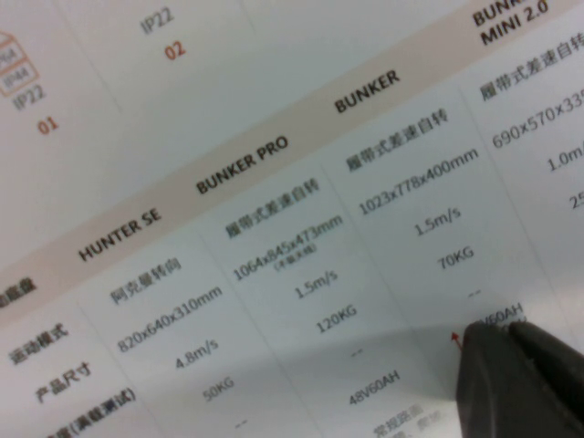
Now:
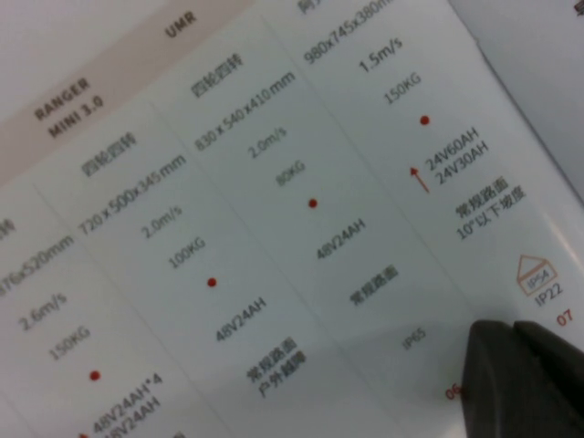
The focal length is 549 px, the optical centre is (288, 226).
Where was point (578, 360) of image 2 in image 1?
on the gripper
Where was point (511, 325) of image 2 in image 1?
on the gripper
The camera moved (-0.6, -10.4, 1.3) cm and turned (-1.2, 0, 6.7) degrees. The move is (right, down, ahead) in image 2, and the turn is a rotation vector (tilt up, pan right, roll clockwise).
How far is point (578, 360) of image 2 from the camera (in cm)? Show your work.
In image 1: it moves with the camera, so can't triangulate
Estimated depth: about 9.3 cm
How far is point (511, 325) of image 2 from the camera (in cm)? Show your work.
In image 1: it moves with the camera, so can't triangulate
Estimated depth: about 11.8 cm
